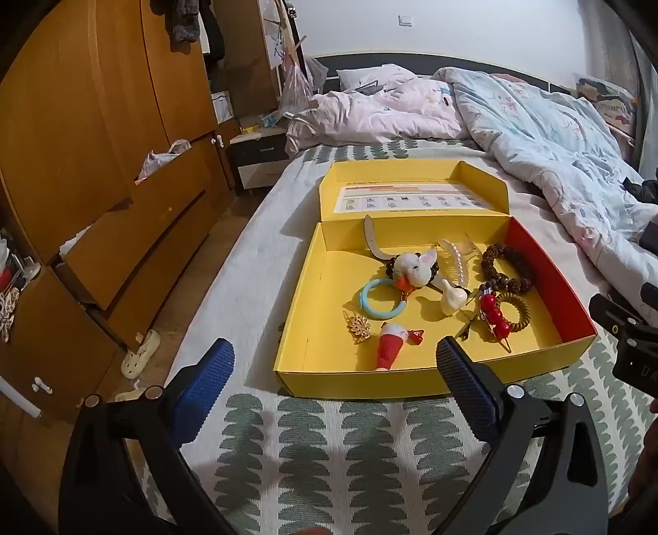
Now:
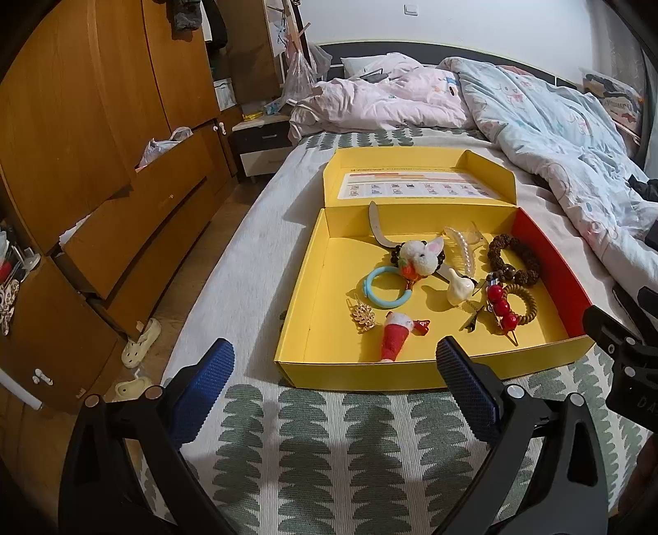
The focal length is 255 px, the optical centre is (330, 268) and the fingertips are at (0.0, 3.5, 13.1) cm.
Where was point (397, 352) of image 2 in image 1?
[392, 361]
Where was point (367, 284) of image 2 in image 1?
[363, 296]
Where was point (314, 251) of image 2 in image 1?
[311, 264]
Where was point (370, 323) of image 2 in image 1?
[366, 334]
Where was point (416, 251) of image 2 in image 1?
[410, 263]
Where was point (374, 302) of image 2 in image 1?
[369, 313]
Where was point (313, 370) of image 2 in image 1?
[312, 378]
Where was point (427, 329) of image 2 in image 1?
[421, 338]
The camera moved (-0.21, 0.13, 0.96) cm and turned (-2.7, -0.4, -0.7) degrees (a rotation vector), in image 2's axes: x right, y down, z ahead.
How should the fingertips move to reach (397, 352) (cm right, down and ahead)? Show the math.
Match in image 1: (392, 361)
Lens distortion: small
With the camera's turn undone = (392, 361) rotated by (2.7, 0.4, 0.7) degrees = (392, 348)
Parallax in x = 392 - 397 = -5 px, too small to triangulate
Depth ≈ 21.7 cm
Right of the camera ≈ 6.1 cm
Down from the camera ≈ 7.6 cm
From the fingertips = (right, down, depth) - fingertips = (6.1, 7.6, 21.7) - (0.0, 3.5, 13.1) = (6.1, 4.1, 8.6) cm
If I closed now, would that point be between the fingertips? no
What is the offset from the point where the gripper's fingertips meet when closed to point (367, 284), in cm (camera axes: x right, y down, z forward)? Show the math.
Match in image 1: (363, 296)
Lens distortion: small
With the camera's turn undone = (363, 296) rotated by (2.7, 0.4, 0.7) degrees = (364, 284)
Parallax in x = 364 - 367 = -3 px, too small to triangulate
Depth ≈ 29.9 cm
Right of the camera = (x - centre x) × depth / focal length = (367 - 330) × 29.9 / 255 = 4.3 cm
Down from the camera = (y - centre y) × depth / focal length = (284 - 268) × 29.9 / 255 = 1.9 cm
From the fingertips = (right, down, depth) - fingertips = (4.3, 1.9, 29.9) - (0.0, 3.5, 13.1) = (4.3, -1.6, 16.8) cm
If I closed now, would that point be between the fingertips? no
